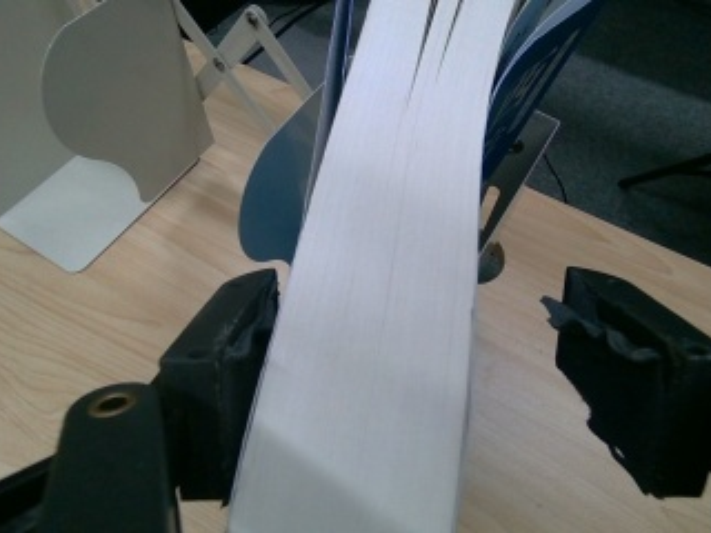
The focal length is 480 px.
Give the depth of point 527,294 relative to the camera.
Approximately 35.0cm
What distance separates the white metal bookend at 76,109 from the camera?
Approximately 27.2cm
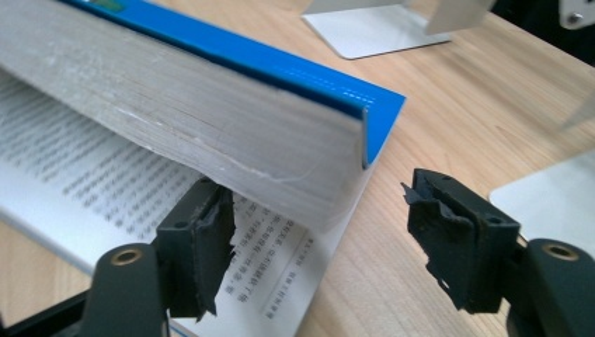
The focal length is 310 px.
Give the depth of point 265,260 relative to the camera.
Approximately 14.5cm
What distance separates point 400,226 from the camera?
Approximately 16.5cm
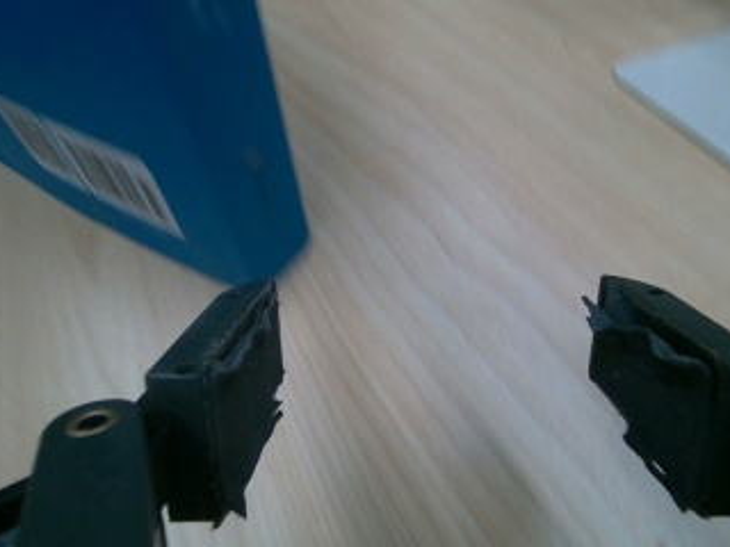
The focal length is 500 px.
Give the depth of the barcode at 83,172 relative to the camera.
Approximately 15.8cm
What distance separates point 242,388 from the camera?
Approximately 7.7cm
